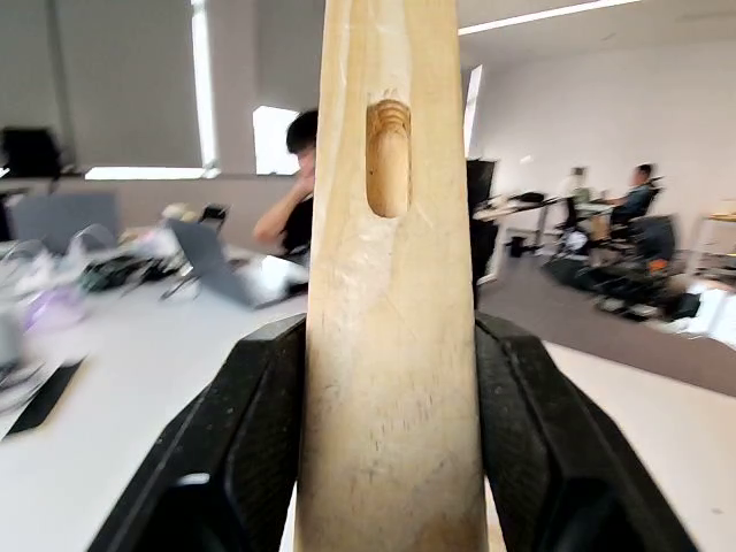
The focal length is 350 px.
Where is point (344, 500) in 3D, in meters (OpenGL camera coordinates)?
(-0.007, -0.041, -0.070)

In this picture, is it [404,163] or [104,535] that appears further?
[404,163]

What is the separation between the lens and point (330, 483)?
0.233 feet

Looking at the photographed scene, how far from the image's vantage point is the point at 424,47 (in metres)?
0.093

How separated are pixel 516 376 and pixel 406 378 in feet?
0.074

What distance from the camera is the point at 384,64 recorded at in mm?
91

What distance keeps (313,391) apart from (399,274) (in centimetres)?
3.2

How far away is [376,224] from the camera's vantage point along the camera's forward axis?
3.23 inches

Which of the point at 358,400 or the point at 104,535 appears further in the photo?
the point at 358,400

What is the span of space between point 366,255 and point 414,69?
0.052 meters

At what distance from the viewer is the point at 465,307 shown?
7.9cm

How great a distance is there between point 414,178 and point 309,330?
0.147 ft

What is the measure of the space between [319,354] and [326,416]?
1.3 cm

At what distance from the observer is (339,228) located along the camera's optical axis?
0.270ft

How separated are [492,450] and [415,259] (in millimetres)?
43

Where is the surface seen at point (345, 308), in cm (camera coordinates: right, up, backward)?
(-0.7, -0.2, -7.9)

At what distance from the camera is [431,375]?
0.074 m

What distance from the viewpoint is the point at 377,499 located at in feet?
0.230

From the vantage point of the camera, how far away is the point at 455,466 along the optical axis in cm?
7.1

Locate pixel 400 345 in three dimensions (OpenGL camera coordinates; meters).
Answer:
(0.005, -0.010, -0.076)
